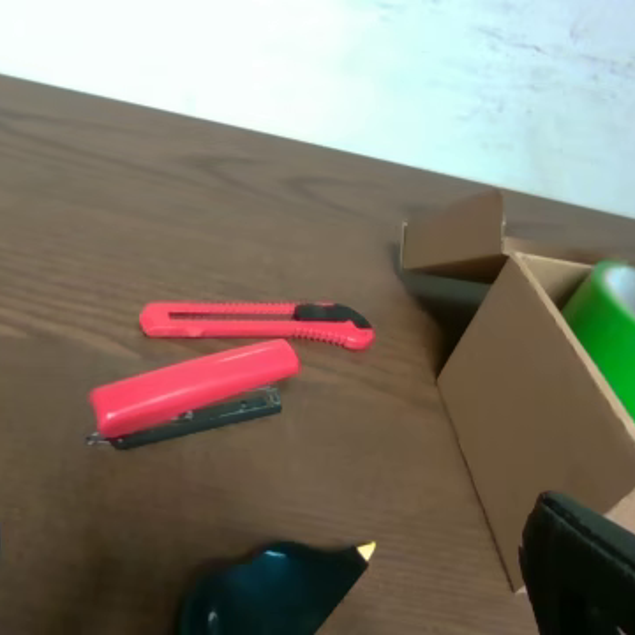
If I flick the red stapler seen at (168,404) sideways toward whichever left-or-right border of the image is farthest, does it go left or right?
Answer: right
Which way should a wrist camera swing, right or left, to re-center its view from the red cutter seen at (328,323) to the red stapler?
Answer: left
